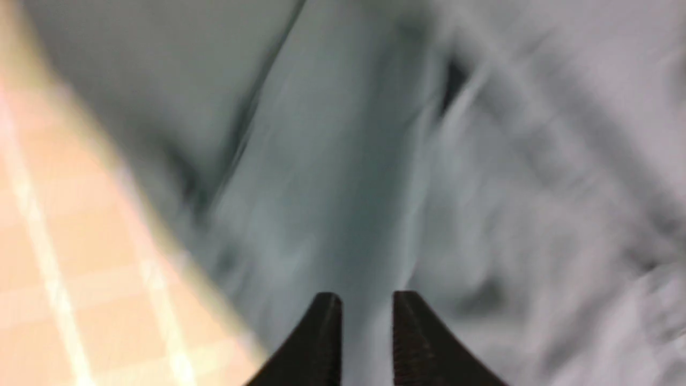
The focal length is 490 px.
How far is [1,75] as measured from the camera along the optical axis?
23.3 centimetres

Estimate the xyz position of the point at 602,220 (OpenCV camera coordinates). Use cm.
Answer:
(16.4, 1.2, 32.2)

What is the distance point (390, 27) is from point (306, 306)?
0.17 meters

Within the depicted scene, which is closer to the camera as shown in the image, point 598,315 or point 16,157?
point 16,157

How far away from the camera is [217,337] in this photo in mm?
241

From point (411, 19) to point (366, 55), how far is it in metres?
0.04

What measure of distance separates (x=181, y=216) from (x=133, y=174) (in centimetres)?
3.1

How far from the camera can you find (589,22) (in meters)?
0.34

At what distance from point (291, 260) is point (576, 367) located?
18.7cm

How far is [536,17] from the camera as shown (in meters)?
0.33

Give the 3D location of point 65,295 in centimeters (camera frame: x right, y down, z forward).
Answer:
(-13.3, 4.3, 22.6)

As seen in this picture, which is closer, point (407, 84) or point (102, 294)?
point (102, 294)

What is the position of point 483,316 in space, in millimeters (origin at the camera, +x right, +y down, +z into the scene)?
(75, 66, 281)

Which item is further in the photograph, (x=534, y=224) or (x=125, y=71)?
(x=534, y=224)

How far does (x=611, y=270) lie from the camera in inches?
12.50

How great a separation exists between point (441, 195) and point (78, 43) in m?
0.21

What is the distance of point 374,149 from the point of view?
10.93 inches

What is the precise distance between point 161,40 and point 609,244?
0.30 m

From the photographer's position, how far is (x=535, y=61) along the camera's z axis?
0.33 metres

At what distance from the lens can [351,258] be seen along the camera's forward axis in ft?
0.86

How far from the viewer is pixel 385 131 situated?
28.2 cm
